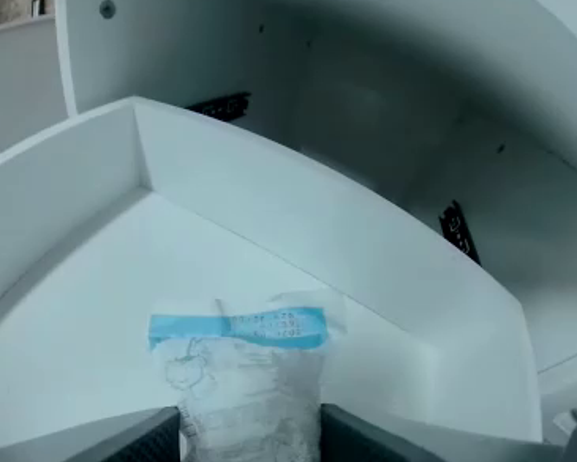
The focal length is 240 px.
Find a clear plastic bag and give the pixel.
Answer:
[239,396]

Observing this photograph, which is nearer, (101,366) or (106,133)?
(101,366)

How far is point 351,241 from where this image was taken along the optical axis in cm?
16.2

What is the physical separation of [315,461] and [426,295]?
0.434ft

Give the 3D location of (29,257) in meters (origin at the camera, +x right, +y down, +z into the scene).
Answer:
(-0.177, 0.006, 0.110)

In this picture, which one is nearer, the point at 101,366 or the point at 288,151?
the point at 101,366

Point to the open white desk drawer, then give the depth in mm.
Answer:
[49,314], 99 mm

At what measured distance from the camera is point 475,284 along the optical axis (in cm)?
14.0

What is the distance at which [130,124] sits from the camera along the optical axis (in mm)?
167

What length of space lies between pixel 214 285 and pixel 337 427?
0.115m

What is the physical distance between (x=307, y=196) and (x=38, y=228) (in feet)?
0.605

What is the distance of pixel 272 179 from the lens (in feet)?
0.530

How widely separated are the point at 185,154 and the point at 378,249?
153 mm

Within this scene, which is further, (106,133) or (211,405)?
(106,133)

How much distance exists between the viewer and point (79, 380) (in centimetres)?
8.2

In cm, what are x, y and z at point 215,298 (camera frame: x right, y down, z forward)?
(-4.7, 4.3, 14.6)

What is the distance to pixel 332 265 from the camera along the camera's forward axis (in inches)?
6.90

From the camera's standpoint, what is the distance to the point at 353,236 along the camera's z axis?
16.0 cm

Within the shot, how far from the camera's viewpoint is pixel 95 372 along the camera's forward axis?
0.289 feet
